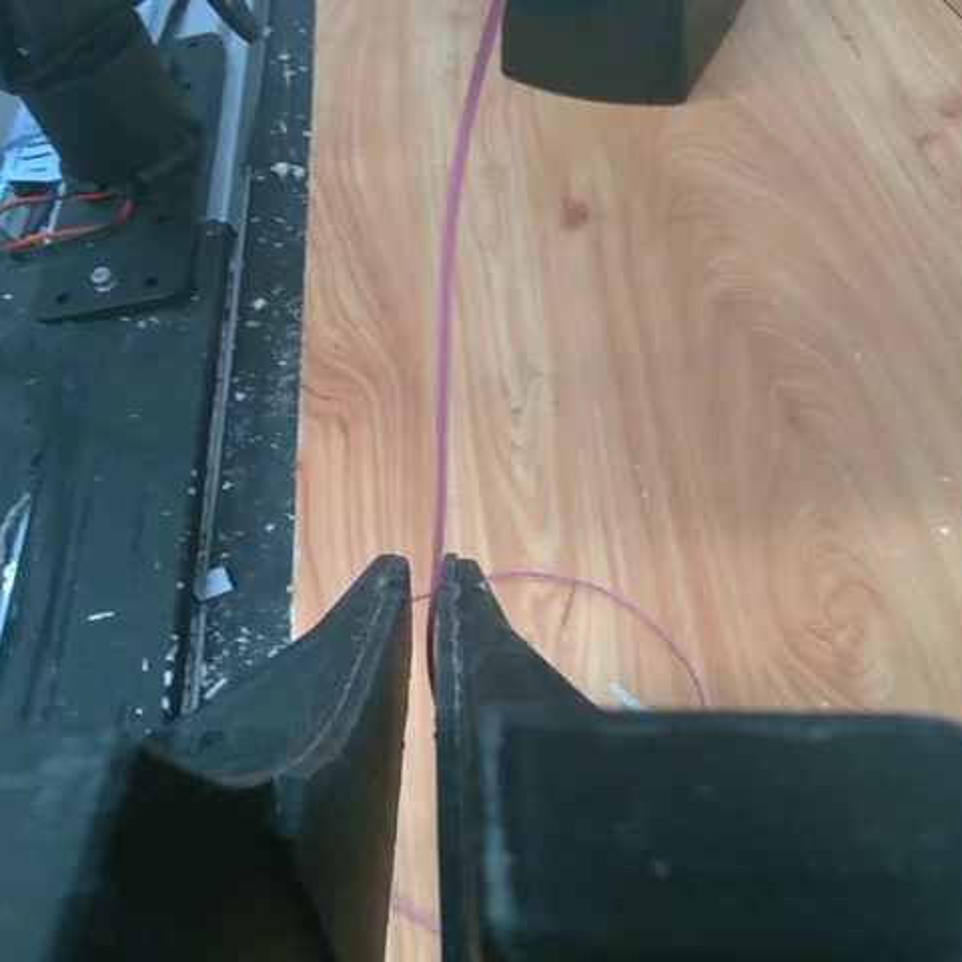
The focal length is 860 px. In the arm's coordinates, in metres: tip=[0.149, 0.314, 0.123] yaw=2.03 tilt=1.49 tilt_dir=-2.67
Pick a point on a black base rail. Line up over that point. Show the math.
Black base rail: at (115, 502)
Going straight down, the gripper lands at: (497, 765)
Offset right in the image ≈ -0.137 m
Offset up in the image ≈ 0.099 m
Image right, in the arm's axes = (cos(yaw), sin(yaw)) = (cos(2.03), sin(2.03)) = (-0.443, 0.896)
Image up, in the arm's axes = (-sin(yaw), cos(yaw)) = (-0.896, -0.443)
Move = offset right × image right + offset up × image up = -0.137 × (-0.443, 0.896) + 0.099 × (-0.896, -0.443) = (-0.028, -0.167) m
Target = tip + move = (0.149, 0.314) + (-0.028, -0.167) = (0.121, 0.147) m
Length of the move = √((-0.028)² + (-0.167)²) = 0.169 m
Lined up to begin with (within 0.02 m)? 0.169 ≥ 0.02, so no
